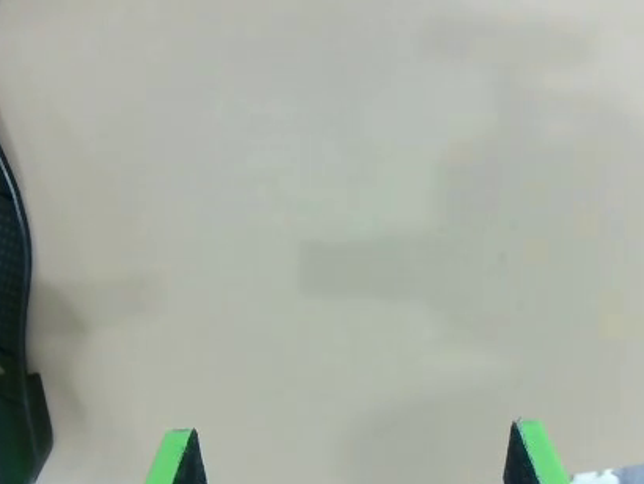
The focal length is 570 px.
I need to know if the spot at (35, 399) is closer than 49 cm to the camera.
Yes
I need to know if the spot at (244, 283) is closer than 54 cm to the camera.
Yes
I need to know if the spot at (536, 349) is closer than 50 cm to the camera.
Yes
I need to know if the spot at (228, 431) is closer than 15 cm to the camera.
No
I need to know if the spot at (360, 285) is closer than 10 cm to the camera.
No
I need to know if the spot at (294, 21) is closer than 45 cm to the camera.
Yes
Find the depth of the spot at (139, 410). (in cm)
33.3
